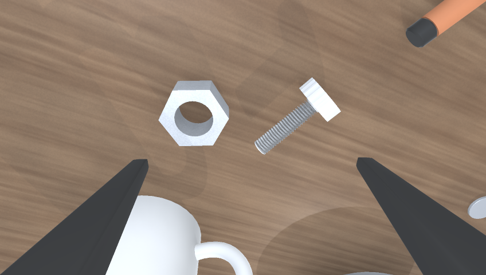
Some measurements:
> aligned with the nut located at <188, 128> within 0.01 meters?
no
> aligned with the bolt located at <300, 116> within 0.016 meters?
no
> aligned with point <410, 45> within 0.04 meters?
no
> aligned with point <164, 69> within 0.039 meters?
no
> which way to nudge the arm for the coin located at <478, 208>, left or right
right
